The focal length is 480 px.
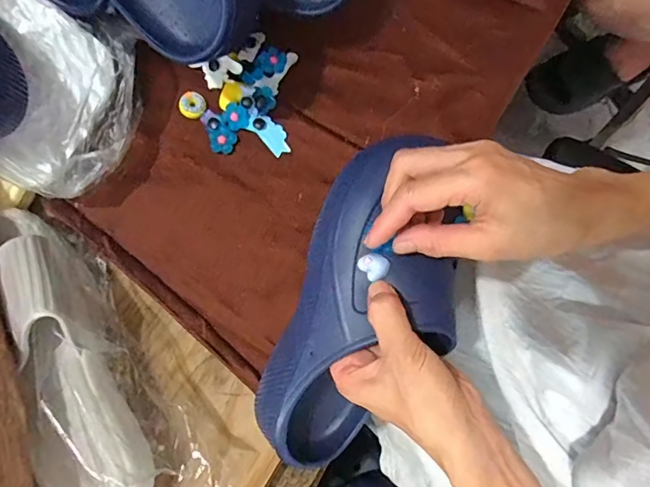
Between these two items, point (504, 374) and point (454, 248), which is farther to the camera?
point (504, 374)

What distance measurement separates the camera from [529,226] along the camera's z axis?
27.0cm

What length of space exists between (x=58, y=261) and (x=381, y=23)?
355mm

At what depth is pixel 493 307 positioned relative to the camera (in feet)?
1.512

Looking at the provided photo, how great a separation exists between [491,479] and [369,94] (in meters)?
0.324

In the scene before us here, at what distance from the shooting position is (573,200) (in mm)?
271

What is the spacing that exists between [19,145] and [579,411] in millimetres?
503

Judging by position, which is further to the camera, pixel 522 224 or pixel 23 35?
pixel 23 35

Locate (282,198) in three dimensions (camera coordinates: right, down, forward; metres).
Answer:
(-0.038, -0.041, 0.432)

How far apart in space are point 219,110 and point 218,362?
22.7cm

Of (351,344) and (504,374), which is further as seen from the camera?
(504,374)

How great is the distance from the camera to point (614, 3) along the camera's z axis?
1.678 ft

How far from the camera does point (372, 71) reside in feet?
1.461

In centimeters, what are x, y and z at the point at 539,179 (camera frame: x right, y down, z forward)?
(12.1, -3.6, 27.1)

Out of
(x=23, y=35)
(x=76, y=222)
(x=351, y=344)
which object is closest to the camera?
(x=351, y=344)

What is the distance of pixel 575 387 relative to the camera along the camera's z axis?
371 millimetres

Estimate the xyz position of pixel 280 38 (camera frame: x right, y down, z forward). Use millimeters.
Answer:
(-41, -192, 448)

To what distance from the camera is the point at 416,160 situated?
0.946 feet

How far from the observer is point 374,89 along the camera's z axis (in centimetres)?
44.2

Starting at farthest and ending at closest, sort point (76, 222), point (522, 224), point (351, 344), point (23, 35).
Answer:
1. point (76, 222)
2. point (23, 35)
3. point (351, 344)
4. point (522, 224)

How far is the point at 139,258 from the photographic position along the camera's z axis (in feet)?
1.411

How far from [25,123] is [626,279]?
521 millimetres

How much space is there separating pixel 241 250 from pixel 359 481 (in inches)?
15.24
